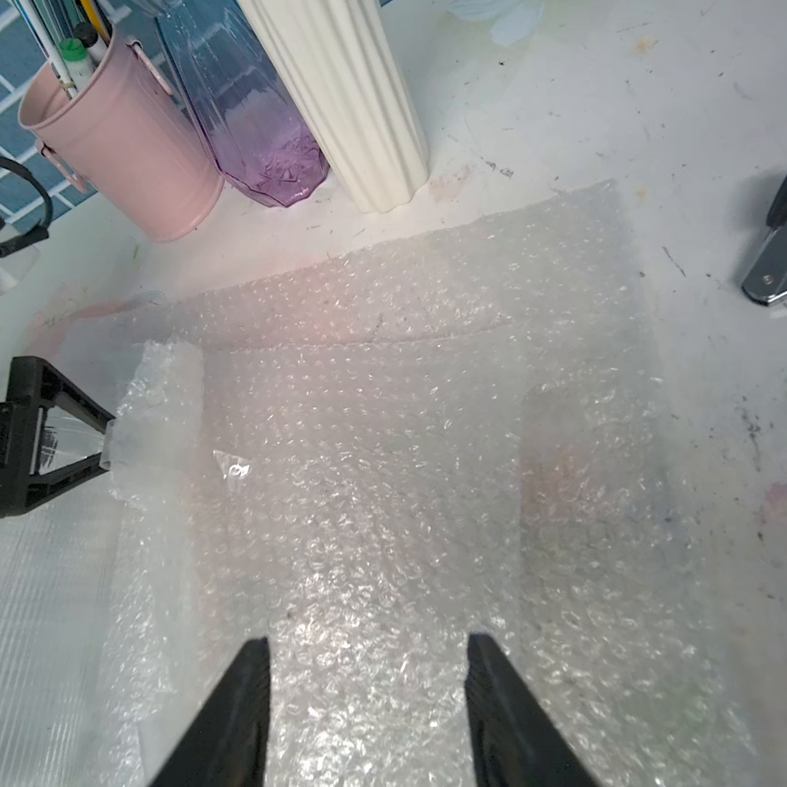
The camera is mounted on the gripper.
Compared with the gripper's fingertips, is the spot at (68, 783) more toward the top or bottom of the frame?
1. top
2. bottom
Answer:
2
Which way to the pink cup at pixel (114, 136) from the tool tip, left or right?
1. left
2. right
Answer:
1
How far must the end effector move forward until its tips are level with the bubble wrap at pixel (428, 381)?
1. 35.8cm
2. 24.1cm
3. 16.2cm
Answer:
3
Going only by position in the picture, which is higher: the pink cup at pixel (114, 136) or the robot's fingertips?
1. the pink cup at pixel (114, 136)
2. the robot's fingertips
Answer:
1
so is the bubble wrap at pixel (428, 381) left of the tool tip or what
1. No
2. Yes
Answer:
1
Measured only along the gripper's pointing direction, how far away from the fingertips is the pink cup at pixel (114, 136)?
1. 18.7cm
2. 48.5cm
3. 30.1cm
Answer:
3
